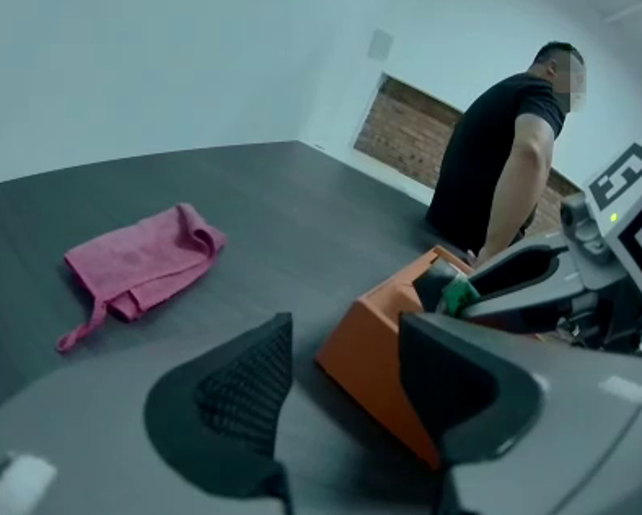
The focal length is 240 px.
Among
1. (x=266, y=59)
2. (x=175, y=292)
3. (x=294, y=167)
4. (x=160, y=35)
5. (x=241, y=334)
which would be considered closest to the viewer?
(x=241, y=334)

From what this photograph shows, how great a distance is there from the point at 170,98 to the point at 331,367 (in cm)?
47.3

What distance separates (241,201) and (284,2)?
50.8 centimetres

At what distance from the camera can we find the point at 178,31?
10.15 inches

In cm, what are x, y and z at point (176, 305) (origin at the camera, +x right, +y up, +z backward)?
(-12.2, -4.5, -20.2)

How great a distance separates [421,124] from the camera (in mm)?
1618

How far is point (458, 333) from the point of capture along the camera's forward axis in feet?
0.234

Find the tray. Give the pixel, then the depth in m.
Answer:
(373, 354), 0.177 m

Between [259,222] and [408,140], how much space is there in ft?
5.797

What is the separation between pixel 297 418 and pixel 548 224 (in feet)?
8.429

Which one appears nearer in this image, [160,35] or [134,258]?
[134,258]

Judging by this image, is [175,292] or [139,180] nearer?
[175,292]

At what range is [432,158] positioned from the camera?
1727mm

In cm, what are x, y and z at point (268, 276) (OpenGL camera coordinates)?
(-6.0, -2.2, -28.3)

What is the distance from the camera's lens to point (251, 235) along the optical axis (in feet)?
1.087

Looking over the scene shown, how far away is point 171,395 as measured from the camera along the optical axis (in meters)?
0.049

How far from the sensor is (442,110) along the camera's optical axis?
1.516m

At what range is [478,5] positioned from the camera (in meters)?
0.941
